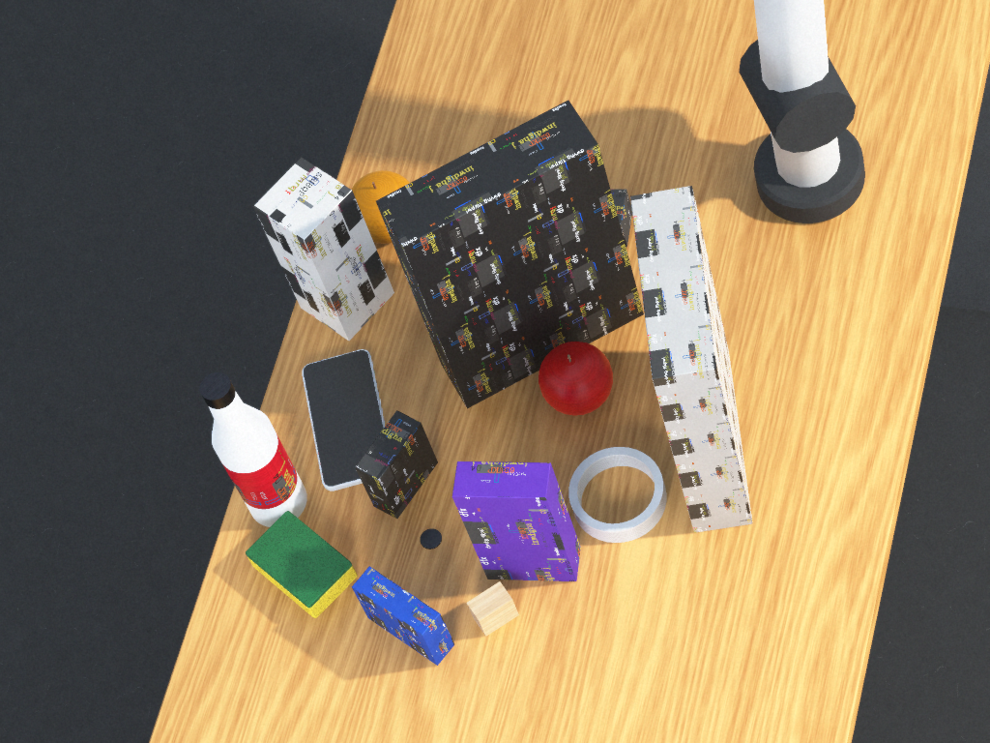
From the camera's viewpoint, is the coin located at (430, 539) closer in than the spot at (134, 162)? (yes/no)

Yes

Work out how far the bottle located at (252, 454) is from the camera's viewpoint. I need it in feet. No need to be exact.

~8 ft

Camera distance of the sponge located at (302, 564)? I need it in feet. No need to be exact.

~9 ft

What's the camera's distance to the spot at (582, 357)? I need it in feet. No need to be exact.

~9 ft

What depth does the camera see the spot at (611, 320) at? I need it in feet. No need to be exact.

~9 ft

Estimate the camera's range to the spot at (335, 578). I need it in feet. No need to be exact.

~9 ft

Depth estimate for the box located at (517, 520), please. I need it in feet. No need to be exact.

~8 ft

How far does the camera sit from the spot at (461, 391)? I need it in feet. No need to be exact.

~9 ft

